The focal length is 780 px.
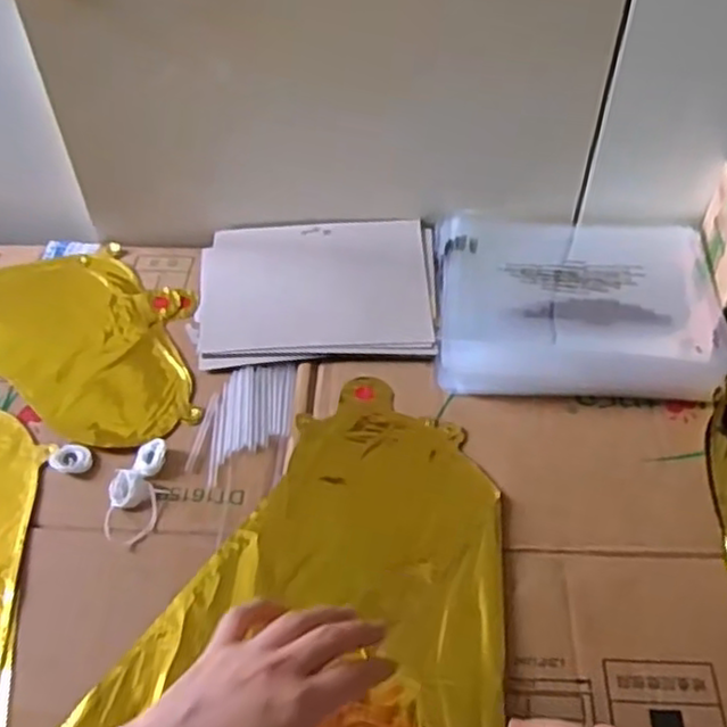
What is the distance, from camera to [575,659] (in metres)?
0.472

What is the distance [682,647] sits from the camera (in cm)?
47.9

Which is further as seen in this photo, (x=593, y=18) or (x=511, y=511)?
(x=593, y=18)

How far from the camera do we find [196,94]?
71.6 centimetres

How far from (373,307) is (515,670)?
1.116 ft

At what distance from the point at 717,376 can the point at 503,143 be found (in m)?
0.282

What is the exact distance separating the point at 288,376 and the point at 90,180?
0.914ft

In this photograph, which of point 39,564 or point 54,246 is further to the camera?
point 54,246

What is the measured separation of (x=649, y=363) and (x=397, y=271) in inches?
9.01

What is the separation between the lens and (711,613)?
49.4 cm

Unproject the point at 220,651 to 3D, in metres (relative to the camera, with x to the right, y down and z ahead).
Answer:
(-0.074, 0.149, 0.383)

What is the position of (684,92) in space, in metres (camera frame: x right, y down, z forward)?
(0.275, -0.227, 0.736)

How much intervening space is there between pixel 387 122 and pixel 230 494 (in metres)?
0.370

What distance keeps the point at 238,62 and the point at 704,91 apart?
1.314 feet

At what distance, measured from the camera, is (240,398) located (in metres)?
0.628

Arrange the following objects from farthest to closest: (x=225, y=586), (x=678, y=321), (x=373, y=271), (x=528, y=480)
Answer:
(x=373, y=271), (x=678, y=321), (x=528, y=480), (x=225, y=586)

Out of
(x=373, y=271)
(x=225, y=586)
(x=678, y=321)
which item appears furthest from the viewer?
(x=373, y=271)

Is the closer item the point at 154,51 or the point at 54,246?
the point at 154,51

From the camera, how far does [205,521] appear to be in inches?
21.69

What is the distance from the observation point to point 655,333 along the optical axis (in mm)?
653

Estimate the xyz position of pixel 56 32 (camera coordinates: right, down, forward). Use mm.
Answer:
(-245, -257, 653)

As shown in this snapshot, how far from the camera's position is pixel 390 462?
577mm

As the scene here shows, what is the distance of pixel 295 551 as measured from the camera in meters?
0.525
